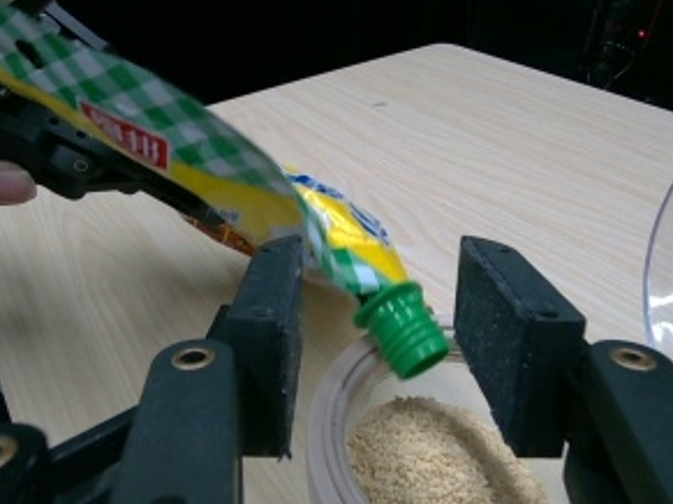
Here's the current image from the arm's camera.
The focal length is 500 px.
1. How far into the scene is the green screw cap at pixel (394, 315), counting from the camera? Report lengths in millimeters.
144 mm.
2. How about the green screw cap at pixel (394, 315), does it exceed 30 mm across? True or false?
False.
